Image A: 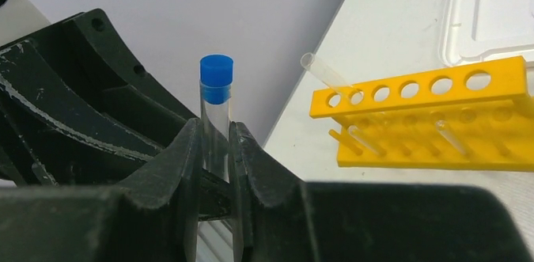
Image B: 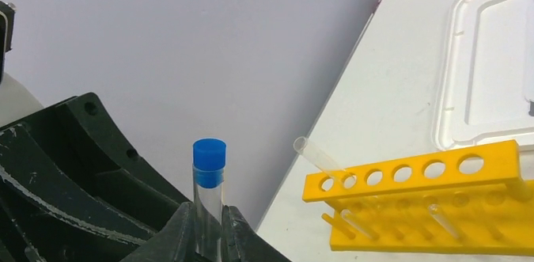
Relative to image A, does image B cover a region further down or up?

Up.

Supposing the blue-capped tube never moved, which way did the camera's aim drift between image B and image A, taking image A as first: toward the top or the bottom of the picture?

The top.

